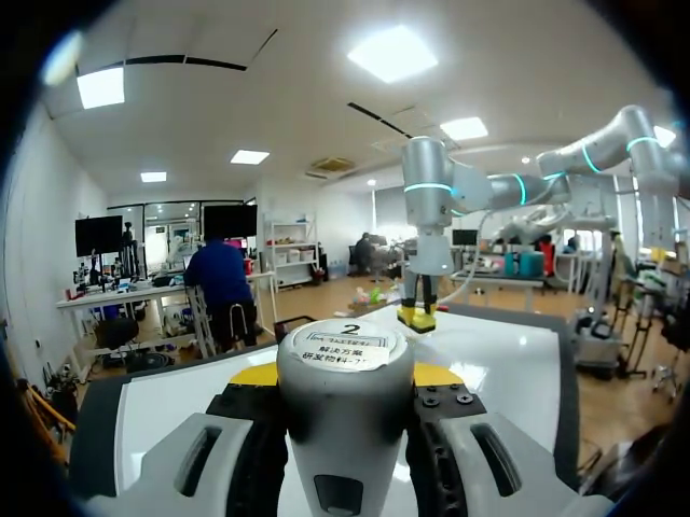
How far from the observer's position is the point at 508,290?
136.19 inches

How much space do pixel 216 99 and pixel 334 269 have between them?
4.679m

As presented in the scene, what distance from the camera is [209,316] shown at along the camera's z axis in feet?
5.091

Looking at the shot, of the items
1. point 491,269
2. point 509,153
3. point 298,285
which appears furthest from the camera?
point 298,285

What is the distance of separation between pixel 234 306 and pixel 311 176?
418.3 centimetres

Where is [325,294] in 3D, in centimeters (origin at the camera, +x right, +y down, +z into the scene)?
(-49.0, 53.6, 436.6)

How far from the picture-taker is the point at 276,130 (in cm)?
267.4

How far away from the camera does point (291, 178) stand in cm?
509.9

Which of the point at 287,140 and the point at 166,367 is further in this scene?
the point at 287,140

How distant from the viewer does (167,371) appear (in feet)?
1.102

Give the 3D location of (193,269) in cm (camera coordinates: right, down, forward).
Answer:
(-118.7, 2.2, 143.5)

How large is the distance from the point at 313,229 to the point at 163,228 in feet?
12.544

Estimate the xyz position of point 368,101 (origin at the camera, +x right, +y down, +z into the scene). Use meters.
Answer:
(0.203, -1.905, 2.125)

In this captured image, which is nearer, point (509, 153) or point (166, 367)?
point (166, 367)

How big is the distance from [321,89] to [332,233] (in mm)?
4064

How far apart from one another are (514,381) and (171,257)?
130.59 inches

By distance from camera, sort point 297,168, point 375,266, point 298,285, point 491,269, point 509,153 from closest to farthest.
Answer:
point 491,269 < point 509,153 < point 297,168 < point 298,285 < point 375,266

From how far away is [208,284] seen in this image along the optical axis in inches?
56.28

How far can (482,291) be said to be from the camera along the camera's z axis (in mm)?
3868

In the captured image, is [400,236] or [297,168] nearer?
[297,168]

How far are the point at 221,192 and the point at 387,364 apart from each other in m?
6.491

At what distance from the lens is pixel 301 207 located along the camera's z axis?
207.63 inches

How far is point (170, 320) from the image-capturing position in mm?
2403
